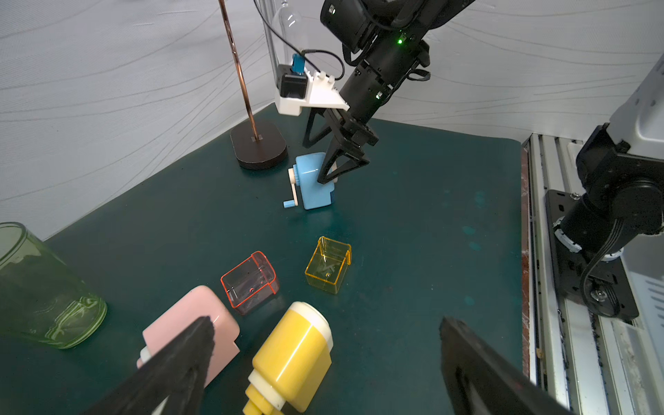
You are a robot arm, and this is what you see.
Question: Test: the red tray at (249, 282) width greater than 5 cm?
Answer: yes

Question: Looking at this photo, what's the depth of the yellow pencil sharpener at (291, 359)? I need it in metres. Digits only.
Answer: 0.186

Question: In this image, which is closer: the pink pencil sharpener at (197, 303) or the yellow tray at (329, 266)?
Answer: pink pencil sharpener

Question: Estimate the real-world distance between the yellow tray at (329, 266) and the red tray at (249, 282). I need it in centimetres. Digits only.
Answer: 11.2

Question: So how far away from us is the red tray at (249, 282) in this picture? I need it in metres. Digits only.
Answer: 0.319

